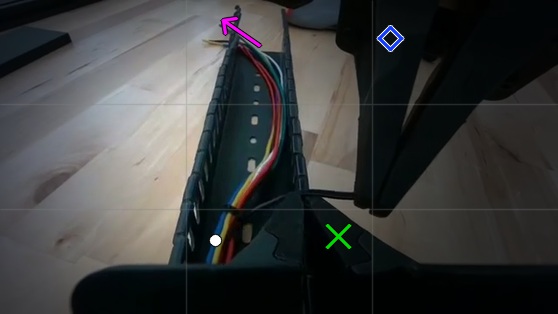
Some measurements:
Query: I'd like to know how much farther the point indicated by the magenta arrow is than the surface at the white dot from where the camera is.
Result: Approximately 25.4 cm
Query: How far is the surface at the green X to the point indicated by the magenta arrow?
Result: Approximately 39.8 cm
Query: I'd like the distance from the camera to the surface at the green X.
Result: Approximately 7.1 cm
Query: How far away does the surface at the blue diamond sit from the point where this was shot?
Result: Approximately 8.3 cm
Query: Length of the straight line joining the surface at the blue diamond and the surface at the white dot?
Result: Approximately 11.5 cm
